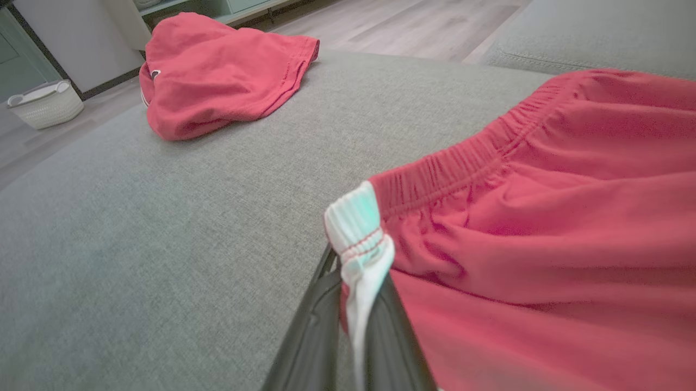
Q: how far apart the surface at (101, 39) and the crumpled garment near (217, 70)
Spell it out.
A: two hundred one centimetres
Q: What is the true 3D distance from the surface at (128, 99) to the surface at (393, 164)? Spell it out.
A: one hundred ninety centimetres
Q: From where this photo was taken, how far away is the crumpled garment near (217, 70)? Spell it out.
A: twenty-seven centimetres
